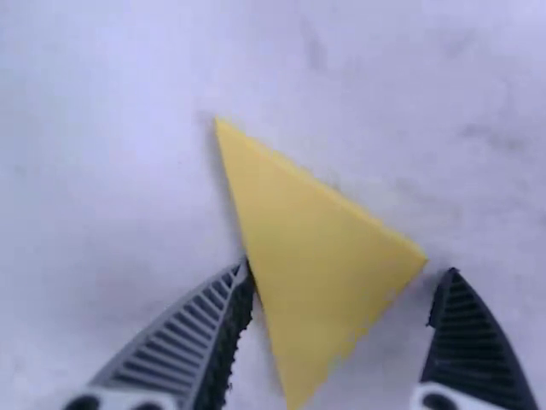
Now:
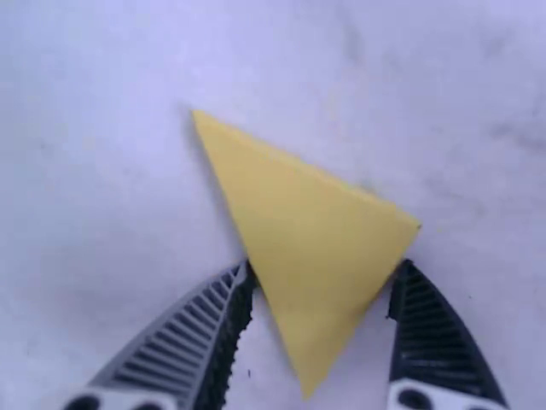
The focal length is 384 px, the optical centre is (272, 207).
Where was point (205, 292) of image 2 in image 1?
on the gripper
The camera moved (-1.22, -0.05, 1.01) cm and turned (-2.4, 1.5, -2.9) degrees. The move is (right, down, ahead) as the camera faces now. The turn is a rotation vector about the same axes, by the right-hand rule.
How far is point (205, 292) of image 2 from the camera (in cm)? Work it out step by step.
Same point in image 1: it moves with the camera, so can't triangulate
Depth ≈ 10.6 cm
